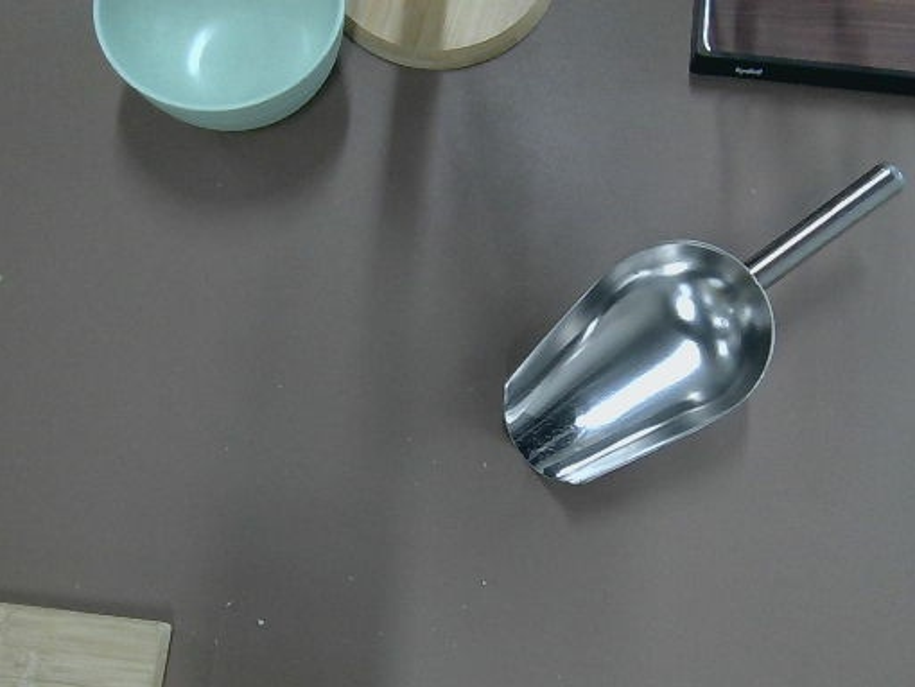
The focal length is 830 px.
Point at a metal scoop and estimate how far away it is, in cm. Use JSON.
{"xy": [662, 348], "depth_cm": 44.0}
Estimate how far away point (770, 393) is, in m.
0.464
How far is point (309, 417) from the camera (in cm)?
46.1
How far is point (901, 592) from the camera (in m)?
0.444
